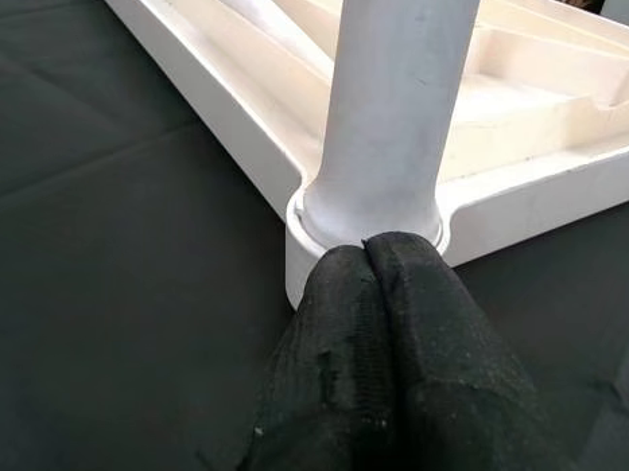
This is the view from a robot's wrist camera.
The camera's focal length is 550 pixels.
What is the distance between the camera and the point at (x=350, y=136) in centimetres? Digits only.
12.7
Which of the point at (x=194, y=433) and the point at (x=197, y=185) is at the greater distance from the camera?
point at (x=197, y=185)
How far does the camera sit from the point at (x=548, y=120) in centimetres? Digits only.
25.2
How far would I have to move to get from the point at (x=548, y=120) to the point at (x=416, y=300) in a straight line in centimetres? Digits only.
21.4
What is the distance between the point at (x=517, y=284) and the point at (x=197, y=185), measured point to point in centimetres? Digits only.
13.1
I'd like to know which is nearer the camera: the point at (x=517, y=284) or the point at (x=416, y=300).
point at (x=416, y=300)
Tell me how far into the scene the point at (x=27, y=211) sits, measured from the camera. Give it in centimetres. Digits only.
20.9
